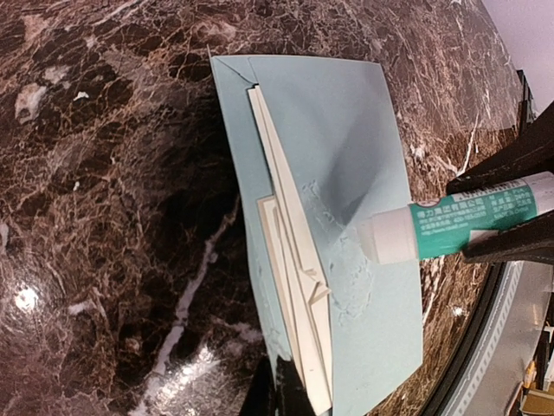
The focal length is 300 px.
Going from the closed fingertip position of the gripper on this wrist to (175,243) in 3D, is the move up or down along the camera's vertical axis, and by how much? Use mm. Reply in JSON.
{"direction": "up", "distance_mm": 41}

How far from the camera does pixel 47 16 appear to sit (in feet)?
0.274

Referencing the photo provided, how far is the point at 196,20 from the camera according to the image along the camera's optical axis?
0.116 metres

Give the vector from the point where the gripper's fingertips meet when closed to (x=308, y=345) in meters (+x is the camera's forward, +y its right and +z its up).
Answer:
(0.044, 0.017, -0.013)

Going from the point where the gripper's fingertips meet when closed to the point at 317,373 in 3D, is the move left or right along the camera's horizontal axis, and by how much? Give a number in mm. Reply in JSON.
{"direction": "right", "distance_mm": 23}

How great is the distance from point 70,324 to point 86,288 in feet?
0.055

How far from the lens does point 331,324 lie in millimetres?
142

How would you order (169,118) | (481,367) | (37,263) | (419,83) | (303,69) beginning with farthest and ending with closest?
(481,367)
(419,83)
(303,69)
(169,118)
(37,263)

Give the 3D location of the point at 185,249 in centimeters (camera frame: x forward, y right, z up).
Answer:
(11.4, -3.3, -1.6)

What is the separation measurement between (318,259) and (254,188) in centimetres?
4.6

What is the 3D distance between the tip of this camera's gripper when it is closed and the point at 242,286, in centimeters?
4.1

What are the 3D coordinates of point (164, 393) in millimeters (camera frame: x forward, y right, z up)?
(105, -45, -79)

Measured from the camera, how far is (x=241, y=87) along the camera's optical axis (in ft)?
0.400

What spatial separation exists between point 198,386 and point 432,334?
7.12 inches

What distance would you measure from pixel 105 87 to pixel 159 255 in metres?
0.070

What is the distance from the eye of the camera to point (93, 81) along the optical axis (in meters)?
0.096

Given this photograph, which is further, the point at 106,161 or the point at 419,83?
the point at 419,83

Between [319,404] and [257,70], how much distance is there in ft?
0.577

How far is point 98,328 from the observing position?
0.095 meters

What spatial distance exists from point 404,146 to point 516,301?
0.342 meters

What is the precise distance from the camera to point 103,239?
9.9 cm

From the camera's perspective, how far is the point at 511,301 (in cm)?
29.3

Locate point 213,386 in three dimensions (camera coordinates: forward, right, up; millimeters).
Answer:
(116, -25, -79)

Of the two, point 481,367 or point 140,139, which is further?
point 481,367

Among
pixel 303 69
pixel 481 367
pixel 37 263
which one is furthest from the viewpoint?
pixel 481 367

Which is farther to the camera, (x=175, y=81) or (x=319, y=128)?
(x=319, y=128)

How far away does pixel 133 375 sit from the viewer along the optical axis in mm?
100
